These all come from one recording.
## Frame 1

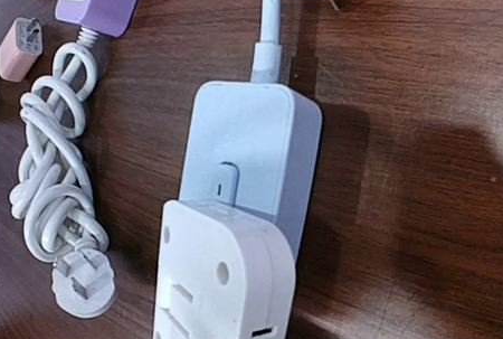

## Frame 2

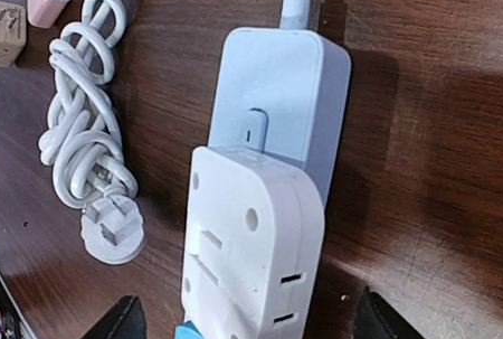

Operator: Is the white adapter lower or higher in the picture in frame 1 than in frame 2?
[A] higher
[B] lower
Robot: [B] lower
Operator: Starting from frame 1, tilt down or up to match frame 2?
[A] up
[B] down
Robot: [B] down
